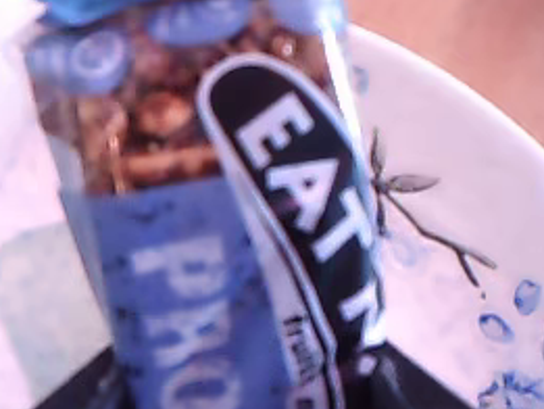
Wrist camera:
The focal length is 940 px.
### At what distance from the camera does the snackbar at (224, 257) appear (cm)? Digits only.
11.0

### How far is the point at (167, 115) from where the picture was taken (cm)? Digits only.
10.7

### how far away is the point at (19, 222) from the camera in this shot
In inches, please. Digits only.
7.3

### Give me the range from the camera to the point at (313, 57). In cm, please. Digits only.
10.9

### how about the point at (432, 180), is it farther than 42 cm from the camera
No

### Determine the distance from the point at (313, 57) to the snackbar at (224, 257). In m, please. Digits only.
0.025

